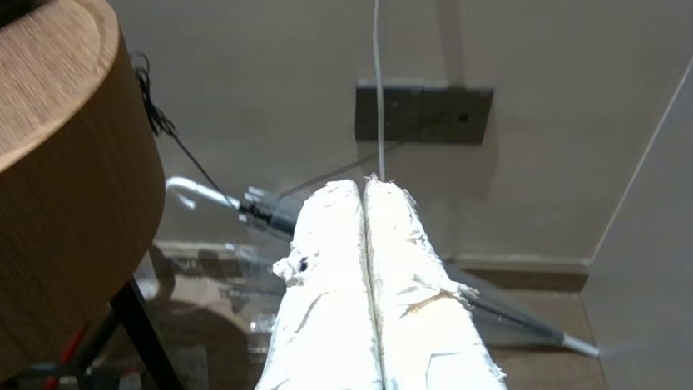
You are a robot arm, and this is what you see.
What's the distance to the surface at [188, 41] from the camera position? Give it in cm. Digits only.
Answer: 66.2
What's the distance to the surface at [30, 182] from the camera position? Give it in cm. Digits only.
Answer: 31.3
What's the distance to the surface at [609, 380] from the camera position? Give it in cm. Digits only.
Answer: 82.1
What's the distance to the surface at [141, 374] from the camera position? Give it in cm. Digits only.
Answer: 79.8
